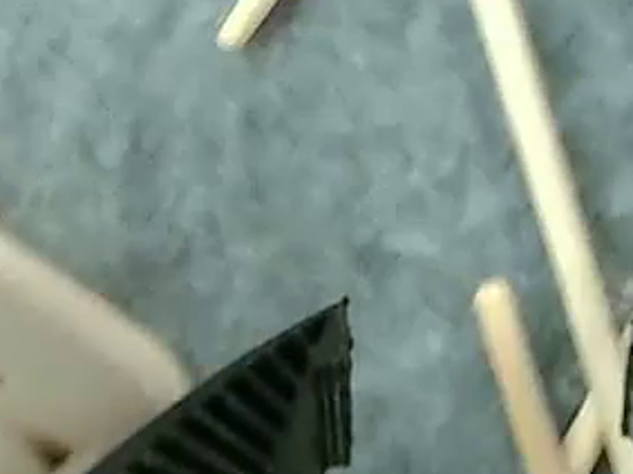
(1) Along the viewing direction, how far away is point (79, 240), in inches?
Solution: 7.0 inches.
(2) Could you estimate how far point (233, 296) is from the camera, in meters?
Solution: 0.170 meters.
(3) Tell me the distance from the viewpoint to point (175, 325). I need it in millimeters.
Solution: 174 millimeters.
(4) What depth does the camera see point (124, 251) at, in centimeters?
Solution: 17.5 centimeters.
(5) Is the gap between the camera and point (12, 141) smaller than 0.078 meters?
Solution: No.
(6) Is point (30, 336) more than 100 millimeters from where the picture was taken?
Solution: Yes.
